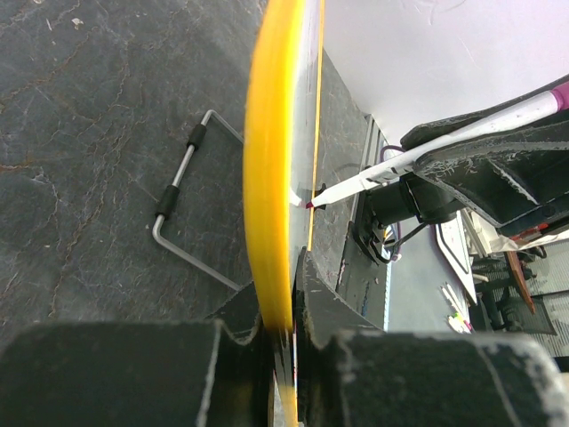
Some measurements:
(1) Identify the one closer to the camera: the spot at pixel x=332, y=101 or the spot at pixel x=11, y=155.
Solution: The spot at pixel x=11, y=155.
(2) depth of the spot at pixel x=147, y=162
[centimetres]
Solution: 25.7 centimeters.
(3) Which one is closer to the lens, the spot at pixel x=458, y=86 or the spot at pixel x=218, y=23, in this image?
Solution: The spot at pixel x=218, y=23.
